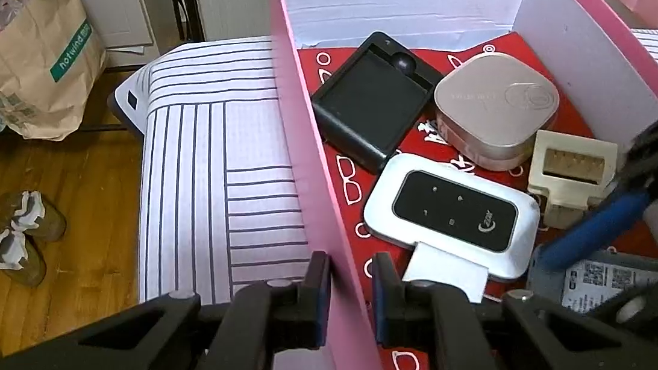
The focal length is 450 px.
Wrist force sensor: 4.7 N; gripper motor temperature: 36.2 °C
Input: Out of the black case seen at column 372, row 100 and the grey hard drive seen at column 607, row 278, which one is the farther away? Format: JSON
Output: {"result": "black case"}
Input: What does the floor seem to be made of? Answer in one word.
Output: Wood
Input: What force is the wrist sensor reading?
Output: It reads 4.7 N.
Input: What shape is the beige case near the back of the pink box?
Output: It is a square with well-rounded corners.
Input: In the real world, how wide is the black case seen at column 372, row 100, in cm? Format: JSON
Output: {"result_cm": 6.3}
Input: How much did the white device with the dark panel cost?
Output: The photo can't show what it cost.
